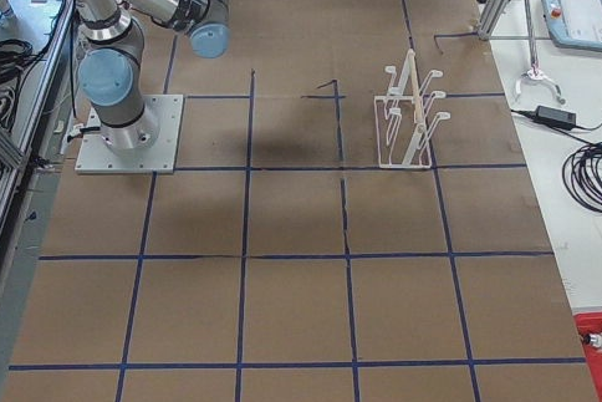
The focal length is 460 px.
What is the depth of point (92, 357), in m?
0.951
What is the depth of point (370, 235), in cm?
108.3
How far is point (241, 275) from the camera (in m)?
1.035
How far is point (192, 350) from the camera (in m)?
0.957
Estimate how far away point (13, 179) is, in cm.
194.0
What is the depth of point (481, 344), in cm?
95.5
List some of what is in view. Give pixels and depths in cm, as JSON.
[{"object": "white wire cup rack", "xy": [409, 141], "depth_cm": 107.4}, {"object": "blue teach pendant", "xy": [577, 18], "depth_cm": 151.3}, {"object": "black power adapter", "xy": [542, 112], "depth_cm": 133.3}]
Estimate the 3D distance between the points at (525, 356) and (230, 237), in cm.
68.0
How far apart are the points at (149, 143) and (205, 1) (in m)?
0.429
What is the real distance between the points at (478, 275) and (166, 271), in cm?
70.4
